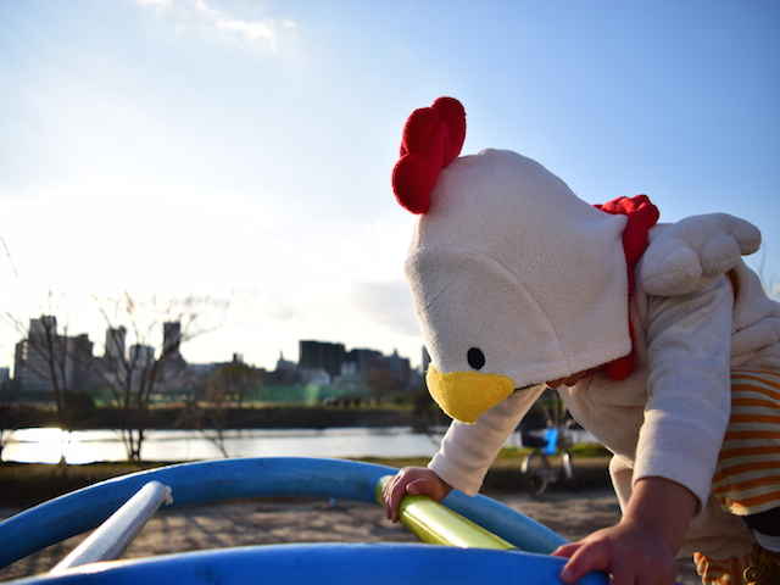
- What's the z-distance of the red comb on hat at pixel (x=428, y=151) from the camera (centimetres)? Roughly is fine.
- 89 centimetres.
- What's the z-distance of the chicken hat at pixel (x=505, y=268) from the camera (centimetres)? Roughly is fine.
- 83 centimetres.
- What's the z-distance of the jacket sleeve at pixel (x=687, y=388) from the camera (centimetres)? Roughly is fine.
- 77 centimetres.
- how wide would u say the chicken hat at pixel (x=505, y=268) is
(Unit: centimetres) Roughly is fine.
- 23 centimetres.
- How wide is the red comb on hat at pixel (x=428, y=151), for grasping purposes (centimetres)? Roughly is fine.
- 5 centimetres.
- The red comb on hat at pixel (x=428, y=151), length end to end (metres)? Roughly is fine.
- 0.11 metres.
